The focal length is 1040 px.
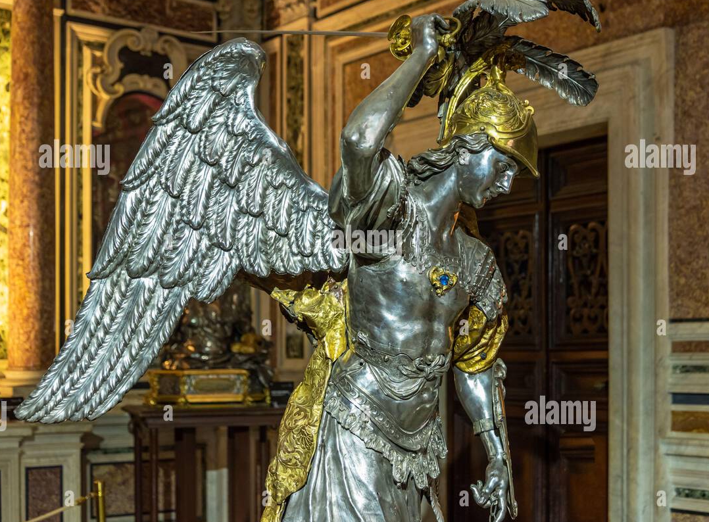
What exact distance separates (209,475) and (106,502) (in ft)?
2.66

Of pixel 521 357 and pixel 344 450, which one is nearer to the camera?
pixel 344 450

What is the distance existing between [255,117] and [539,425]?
143 inches

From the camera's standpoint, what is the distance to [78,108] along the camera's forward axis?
7.56 m

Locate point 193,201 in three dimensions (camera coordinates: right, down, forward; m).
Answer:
(-0.48, -0.18, 3.11)

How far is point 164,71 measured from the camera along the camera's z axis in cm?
787

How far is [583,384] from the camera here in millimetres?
5942

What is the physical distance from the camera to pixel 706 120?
5075 millimetres

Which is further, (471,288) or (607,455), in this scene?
(607,455)

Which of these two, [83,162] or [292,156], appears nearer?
[292,156]

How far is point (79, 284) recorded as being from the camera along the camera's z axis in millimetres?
7494

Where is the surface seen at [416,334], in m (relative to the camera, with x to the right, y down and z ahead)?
(0.18, 0.21, 2.96)

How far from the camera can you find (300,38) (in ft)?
25.3

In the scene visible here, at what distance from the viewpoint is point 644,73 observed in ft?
17.5

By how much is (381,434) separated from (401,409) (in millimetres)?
91

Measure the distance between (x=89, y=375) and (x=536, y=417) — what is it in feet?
11.8

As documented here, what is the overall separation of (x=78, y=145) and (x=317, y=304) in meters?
4.86

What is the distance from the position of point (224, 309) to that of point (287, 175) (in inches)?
150

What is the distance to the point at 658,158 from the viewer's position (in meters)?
5.27

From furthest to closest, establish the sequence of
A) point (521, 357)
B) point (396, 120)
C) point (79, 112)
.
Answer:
point (79, 112)
point (521, 357)
point (396, 120)

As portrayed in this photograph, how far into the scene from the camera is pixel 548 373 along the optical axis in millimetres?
6167

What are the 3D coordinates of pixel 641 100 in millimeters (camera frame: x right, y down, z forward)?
(1472, -821, 5337)

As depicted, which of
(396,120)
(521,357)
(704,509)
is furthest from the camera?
(521,357)
